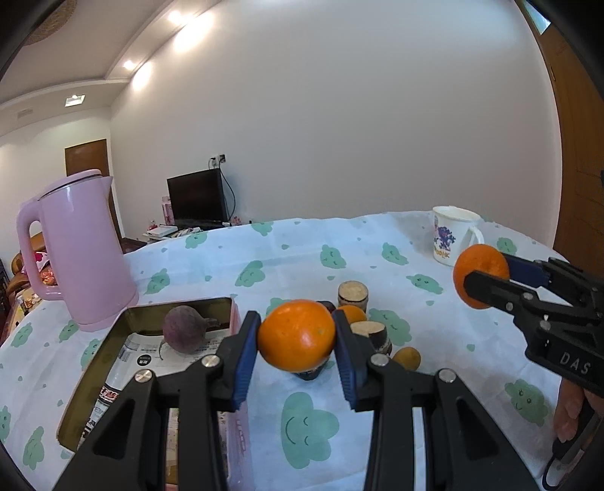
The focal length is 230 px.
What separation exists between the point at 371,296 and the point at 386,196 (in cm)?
113.1

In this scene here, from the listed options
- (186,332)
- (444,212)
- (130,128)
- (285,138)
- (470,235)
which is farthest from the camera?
(130,128)

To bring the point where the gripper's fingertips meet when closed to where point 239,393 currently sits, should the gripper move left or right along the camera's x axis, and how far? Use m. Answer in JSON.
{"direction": "left", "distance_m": 0.020}

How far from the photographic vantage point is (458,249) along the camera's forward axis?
1.116 feet

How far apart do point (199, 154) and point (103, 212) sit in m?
1.872

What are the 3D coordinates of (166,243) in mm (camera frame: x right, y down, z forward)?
(-257, -29, 406)

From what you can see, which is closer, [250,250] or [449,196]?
[250,250]

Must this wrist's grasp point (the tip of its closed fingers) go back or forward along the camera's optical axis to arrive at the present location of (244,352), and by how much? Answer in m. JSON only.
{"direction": "back", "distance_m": 0.047}

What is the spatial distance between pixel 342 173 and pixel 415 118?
1.903 ft

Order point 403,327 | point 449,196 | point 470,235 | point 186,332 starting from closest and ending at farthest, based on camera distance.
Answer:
point 186,332 < point 403,327 < point 470,235 < point 449,196

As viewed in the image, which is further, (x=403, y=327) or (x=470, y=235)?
(x=470, y=235)

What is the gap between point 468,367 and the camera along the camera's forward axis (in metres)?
0.161

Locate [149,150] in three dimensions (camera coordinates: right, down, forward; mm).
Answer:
(-1772, -1302, 2161)

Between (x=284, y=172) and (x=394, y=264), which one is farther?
(x=284, y=172)

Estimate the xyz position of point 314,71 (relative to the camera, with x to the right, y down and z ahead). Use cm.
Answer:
(11.7, -120.2, 112.3)

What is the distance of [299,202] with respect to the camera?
1539 mm

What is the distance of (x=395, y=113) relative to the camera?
3.403 ft

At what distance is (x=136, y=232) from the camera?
2976 mm

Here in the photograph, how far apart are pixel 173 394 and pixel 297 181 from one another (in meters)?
1.539

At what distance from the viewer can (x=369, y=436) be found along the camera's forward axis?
12.7 cm

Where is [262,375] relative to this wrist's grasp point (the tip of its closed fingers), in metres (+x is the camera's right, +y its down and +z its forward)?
(-0.032, 0.075, 0.065)

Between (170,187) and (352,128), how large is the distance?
1727mm

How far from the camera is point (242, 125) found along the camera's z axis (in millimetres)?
1506

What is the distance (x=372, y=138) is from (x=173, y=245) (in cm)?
122.2

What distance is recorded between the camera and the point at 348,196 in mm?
1370

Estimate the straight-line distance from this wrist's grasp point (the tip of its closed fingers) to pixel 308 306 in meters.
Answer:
0.032

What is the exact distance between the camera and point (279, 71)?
1.214m
